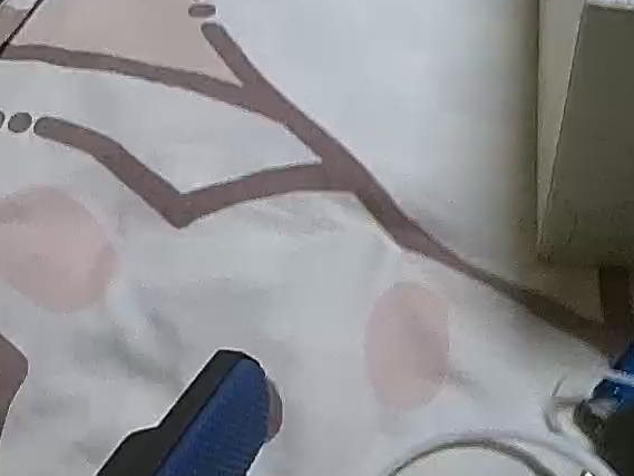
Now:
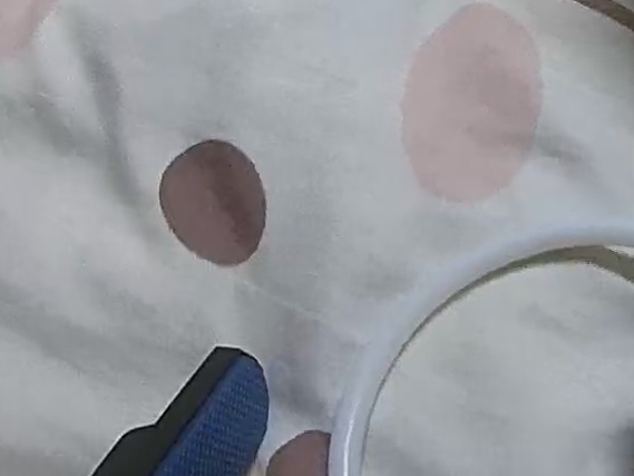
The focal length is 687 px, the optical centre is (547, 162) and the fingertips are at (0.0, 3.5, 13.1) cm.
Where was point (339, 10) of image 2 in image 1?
[316, 288]
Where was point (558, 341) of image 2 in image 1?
out of view
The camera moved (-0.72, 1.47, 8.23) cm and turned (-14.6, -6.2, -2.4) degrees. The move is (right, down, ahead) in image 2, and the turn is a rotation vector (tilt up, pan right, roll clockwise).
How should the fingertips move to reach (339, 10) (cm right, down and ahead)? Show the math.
Same point in image 1: (316, 288)
Lens distortion: too large to triangulate
Depth by eye ≈ 13.8 cm
Right of the camera ≈ -4.4 cm
Down from the camera ≈ -3.2 cm
Offset = (right, down, depth) − fingertips = (-4.4, -3.2, 13.8) − (0.0, 3.5, 13.1) = (-4.4, -6.7, 0.7) cm
If I closed now, would that point be between the fingertips? no
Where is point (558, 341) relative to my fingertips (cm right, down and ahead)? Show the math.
Same point in image 1: out of view, so can't triangulate
Depth by eye ≈ 11.0 cm
Right of the camera = (x − centre x) × depth / focal length = (558 − 547) × 11.0 / 687 = 0.2 cm
Down from the camera = (y − centre y) × depth / focal length = (341 − 162) × 11.0 / 687 = 2.9 cm
Offset = (right, down, depth) − fingertips = (0.2, 2.9, 11.0) − (0.0, 3.5, 13.1) = (0.2, -0.6, -2.1) cm
If I closed now, would that point be between the fingertips? maybe
